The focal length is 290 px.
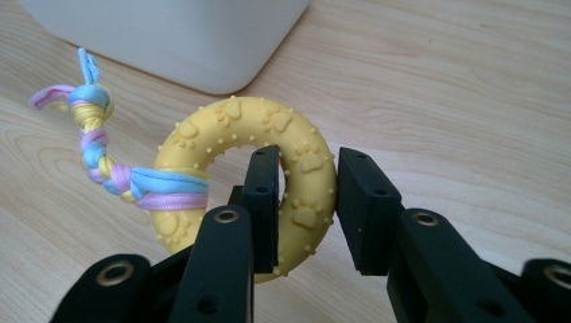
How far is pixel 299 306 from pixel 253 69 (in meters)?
0.17

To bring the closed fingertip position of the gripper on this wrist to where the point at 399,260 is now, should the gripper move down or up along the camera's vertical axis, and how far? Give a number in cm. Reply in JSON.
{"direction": "down", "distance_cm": 1.8}

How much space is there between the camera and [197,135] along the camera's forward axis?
0.342 ft

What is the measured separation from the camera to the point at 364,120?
22.7 cm

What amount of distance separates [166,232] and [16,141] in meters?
0.24

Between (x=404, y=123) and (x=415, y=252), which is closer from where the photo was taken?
(x=415, y=252)

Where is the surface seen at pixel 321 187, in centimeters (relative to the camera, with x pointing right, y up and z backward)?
(1.2, -0.9, -9.7)

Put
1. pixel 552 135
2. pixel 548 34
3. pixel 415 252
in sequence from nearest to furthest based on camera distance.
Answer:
pixel 415 252 → pixel 552 135 → pixel 548 34

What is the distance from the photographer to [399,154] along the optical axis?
0.21 m

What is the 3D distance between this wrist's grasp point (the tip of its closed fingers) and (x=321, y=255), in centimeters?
8.7

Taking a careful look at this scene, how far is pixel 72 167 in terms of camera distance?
0.745 ft

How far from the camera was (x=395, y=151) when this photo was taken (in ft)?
0.69

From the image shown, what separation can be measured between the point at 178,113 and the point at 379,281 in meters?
0.20

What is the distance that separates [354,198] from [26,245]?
0.765 ft

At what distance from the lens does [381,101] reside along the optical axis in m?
0.23

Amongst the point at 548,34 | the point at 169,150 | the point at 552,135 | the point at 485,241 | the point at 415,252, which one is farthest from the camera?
the point at 548,34

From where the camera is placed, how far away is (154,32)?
0.20m

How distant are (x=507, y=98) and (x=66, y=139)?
356mm

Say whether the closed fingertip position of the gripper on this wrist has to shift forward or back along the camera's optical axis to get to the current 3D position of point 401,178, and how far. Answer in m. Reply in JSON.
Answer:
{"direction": "forward", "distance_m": 0.089}

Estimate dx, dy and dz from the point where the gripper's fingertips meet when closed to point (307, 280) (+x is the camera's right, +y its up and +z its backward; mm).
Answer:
(5, -65, -62)

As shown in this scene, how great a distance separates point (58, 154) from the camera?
9.24 inches

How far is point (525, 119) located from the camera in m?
0.22

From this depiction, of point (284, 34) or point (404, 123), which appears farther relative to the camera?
point (284, 34)

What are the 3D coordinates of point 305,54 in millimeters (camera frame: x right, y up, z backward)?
(18, 97, -267)

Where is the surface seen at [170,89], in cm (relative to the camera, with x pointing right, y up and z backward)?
(-10.2, 6.4, -25.9)

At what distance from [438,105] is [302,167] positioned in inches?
7.06

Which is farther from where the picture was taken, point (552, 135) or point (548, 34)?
point (548, 34)
